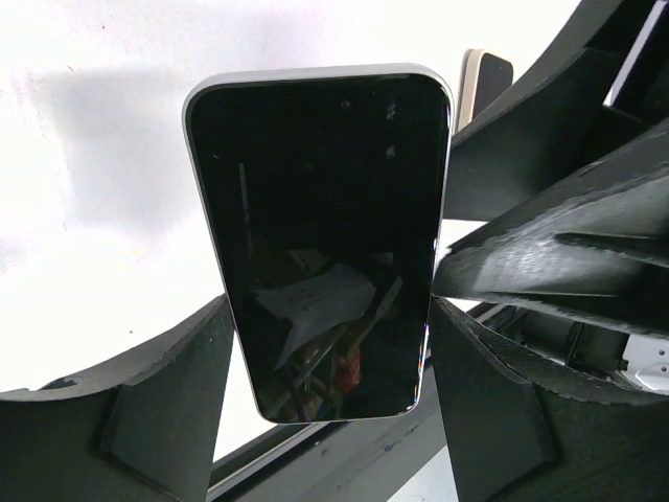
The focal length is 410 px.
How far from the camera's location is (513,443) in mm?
79

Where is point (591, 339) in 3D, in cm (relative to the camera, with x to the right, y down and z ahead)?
(32.0, 10.3, 51.1)

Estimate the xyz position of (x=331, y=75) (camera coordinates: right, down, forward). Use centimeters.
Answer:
(-0.1, -4.3, 9.7)

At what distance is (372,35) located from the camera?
268 mm

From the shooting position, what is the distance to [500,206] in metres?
0.163

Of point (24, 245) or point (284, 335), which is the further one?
point (24, 245)

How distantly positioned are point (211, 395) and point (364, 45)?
0.236m

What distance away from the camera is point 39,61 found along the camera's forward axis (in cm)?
15.3

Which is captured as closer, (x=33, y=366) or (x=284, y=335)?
(x=284, y=335)

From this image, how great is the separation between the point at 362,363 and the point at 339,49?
19.5 cm

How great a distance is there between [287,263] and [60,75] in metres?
0.122

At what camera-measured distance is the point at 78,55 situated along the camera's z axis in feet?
0.527

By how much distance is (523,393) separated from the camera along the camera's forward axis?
0.074 metres

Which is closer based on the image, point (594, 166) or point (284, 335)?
point (594, 166)

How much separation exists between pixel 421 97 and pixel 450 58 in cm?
27.3

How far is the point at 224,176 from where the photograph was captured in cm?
10.9

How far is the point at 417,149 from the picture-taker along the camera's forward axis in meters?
0.108

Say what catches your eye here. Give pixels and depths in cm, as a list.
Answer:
- phone [325, 231]: 12.1 cm
